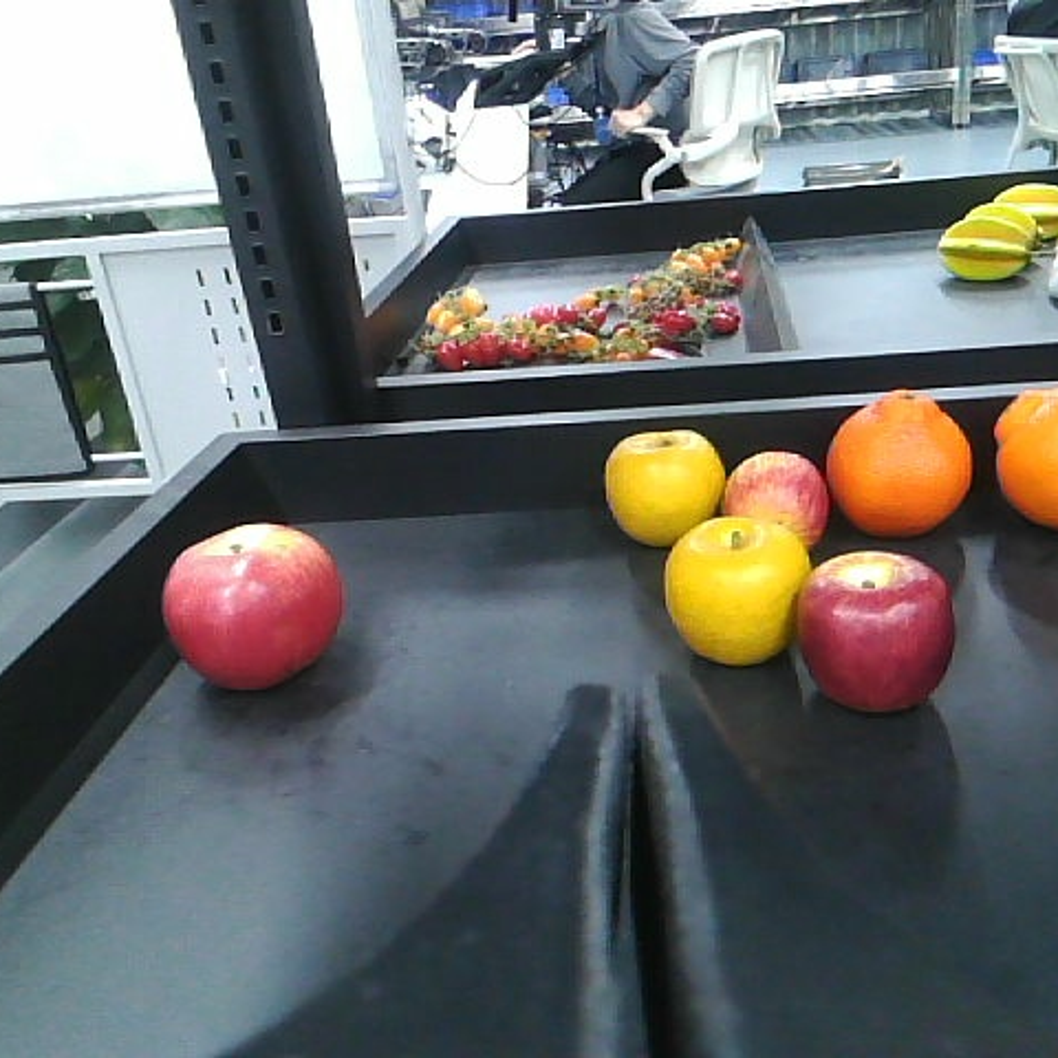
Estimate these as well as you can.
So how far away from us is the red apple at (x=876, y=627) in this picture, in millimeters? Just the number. 537
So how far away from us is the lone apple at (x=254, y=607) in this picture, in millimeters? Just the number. 595
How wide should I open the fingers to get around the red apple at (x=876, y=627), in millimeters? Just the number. 76
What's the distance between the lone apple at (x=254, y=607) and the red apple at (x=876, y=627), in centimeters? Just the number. 33.1
